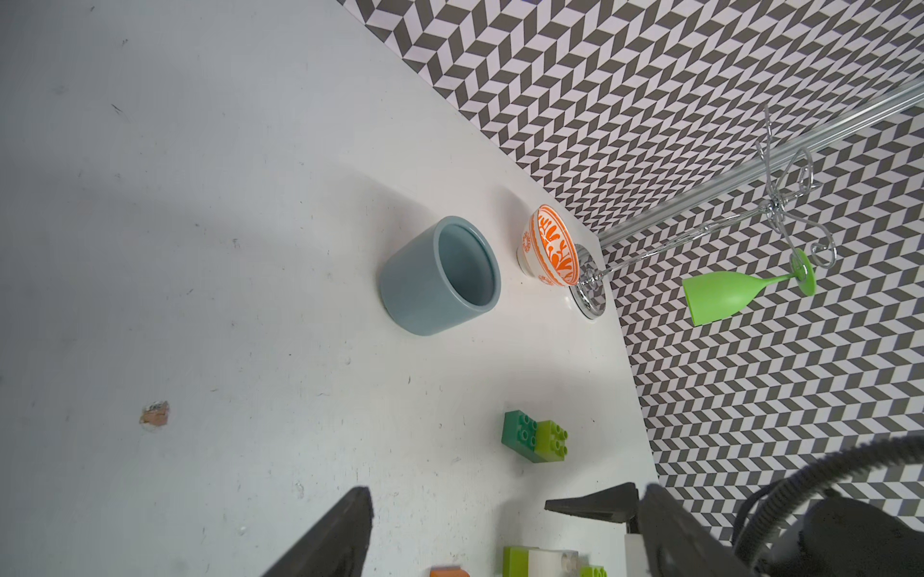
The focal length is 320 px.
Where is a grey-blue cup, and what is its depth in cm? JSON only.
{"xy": [441, 277], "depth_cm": 23.1}
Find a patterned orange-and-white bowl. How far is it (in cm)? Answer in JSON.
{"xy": [544, 257], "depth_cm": 42.9}
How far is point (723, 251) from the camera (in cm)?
73.7
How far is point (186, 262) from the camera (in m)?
0.179
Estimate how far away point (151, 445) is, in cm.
15.0
